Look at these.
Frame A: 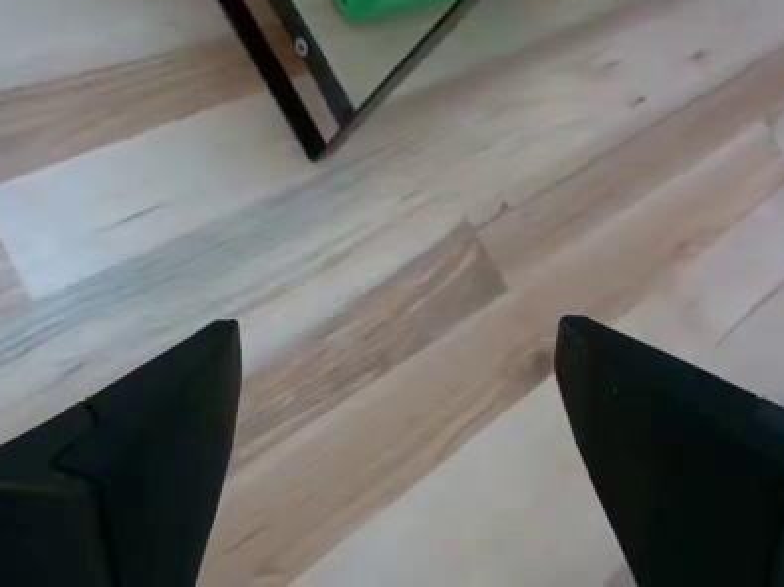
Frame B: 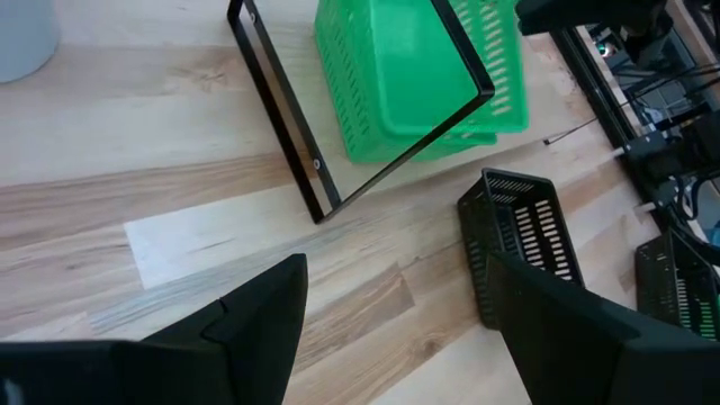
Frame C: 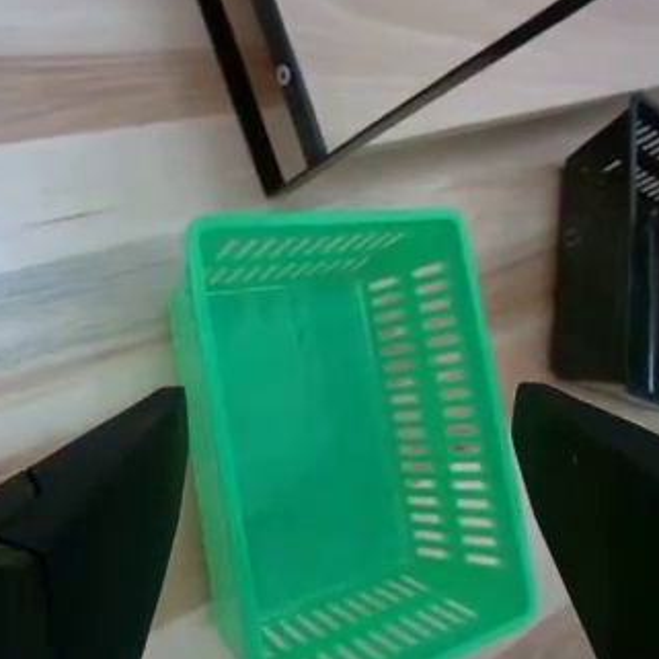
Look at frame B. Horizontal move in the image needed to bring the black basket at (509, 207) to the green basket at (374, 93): left.
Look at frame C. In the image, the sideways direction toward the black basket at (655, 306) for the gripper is right.
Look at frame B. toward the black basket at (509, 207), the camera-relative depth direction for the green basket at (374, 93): farther
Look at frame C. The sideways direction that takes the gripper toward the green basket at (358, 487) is right.
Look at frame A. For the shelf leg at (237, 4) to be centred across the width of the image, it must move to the right.
